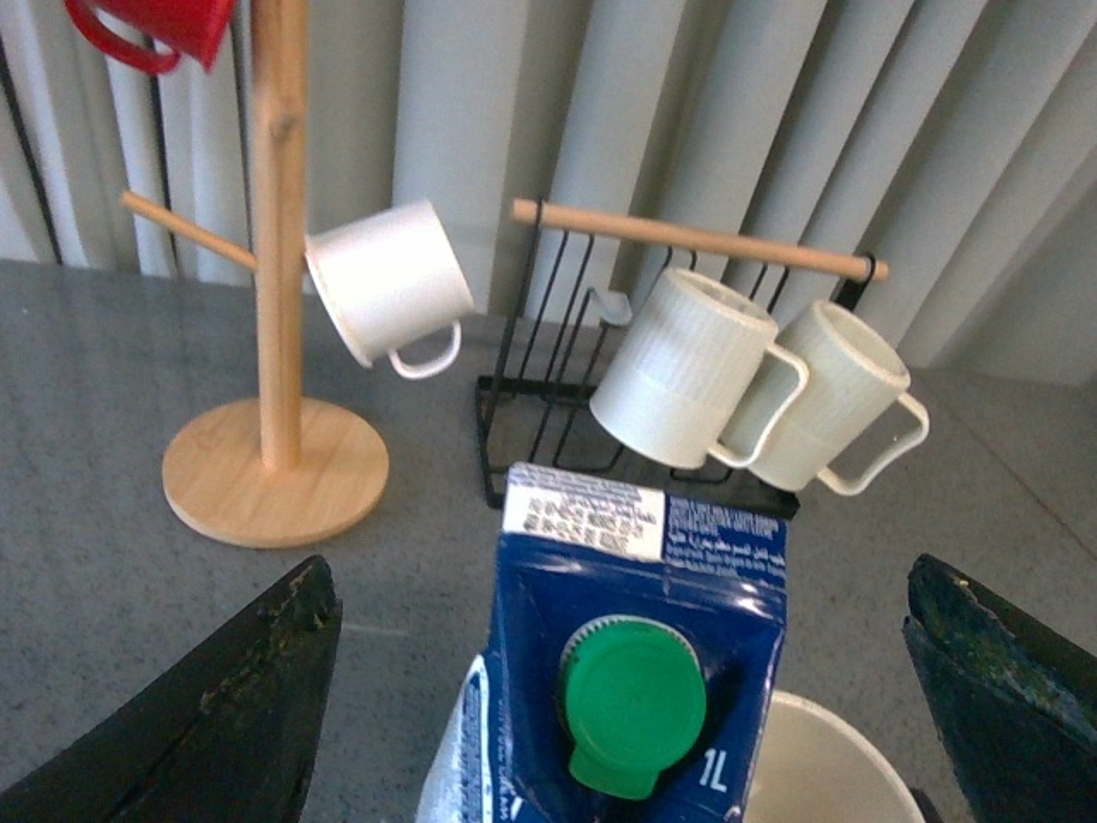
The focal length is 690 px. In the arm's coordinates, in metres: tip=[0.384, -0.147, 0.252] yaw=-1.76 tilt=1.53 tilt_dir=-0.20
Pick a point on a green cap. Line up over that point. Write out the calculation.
Green cap: pixel (635, 707)
Where the gripper would land: (513, 794)
Offset right in the image ~ 0.021 m
Offset up in the image ~ 0.012 m
Image right, in the arm's axes = (cos(yaw), sin(yaw)) = (cos(-1.76), sin(-1.76)) = (-0.188, -0.982)
Image up, in the arm's axes = (-sin(yaw), cos(yaw)) = (0.982, -0.188)
Move = offset right * image right + offset up * image up = 0.021 * (-0.188, -0.982) + 0.012 * (0.982, -0.188) = (0.008, -0.023) m
Goal = tip + move = (0.384, -0.147) + (0.008, -0.023) = (0.392, -0.170) m
Distance to move = sqrt(0.008**2 + (-0.023)**2) = 0.024 m
Lined up before the move (within 0.02 m)? 0.024 >= 0.02, so no
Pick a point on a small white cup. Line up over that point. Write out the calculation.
Small white cup: pixel (391, 283)
Where the gripper would land: (513, 794)
Offset right in the image ~ -0.069 m
Offset up in the image ~ 0.245 m
Image right, in the arm's axes = (cos(yaw), sin(yaw)) = (cos(-1.76), sin(-1.76)) = (-0.188, -0.982)
Image up, in the arm's axes = (-sin(yaw), cos(yaw)) = (0.982, -0.188)
Move = offset right * image right + offset up * image up = -0.069 * (-0.188, -0.982) + 0.245 * (0.982, -0.188) = (0.254, 0.022) m
Goal = tip + move = (0.384, -0.147) + (0.254, 0.022) = (0.638, -0.125) m
Distance to move = sqrt(0.254**2 + 0.022**2) = 0.255 m
Lined up before the move (within 0.02 m)? 0.255 >= 0.02, so no
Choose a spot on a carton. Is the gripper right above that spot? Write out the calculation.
Carton: pixel (638, 575)
Where the gripper would land: (513, 794)
Offset right in the image ~ 0.020 m
Offset up in the image ~ 0.034 m
Image right, in the arm's axes = (cos(yaw), sin(yaw)) = (cos(-1.76), sin(-1.76)) = (-0.188, -0.982)
Image up, in the arm's axes = (-sin(yaw), cos(yaw)) = (0.982, -0.188)
Move = offset right * image right + offset up * image up = 0.020 * (-0.188, -0.982) + 0.034 * (0.982, -0.188) = (0.030, -0.026) m
Goal = tip + move = (0.384, -0.147) + (0.030, -0.026) = (0.414, -0.173) m
Distance to move = sqrt(0.030**2 + (-0.026)**2) = 0.040 m
Lined up (within 0.02 m)? 0.040 >= 0.02, so no
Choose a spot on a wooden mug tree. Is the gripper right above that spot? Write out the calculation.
Wooden mug tree: pixel (276, 465)
Where the gripper would land: (513, 794)
Offset right in the image ~ -0.122 m
Offset up in the image ~ 0.251 m
Image right, in the arm's axes = (cos(yaw), sin(yaw)) = (cos(-1.76), sin(-1.76)) = (-0.188, -0.982)
Image up, in the arm's axes = (-sin(yaw), cos(yaw)) = (0.982, -0.188)
Move = offset right * image right + offset up * image up = -0.122 * (-0.188, -0.982) + 0.251 * (0.982, -0.188) = (0.269, 0.073) m
Goal = tip + move = (0.384, -0.147) + (0.269, 0.073) = (0.653, -0.074) m
Distance to move = sqrt(0.269**2 + 0.073**2) = 0.279 m
Lined up (within 0.02 m)? 0.279 >= 0.02, so no
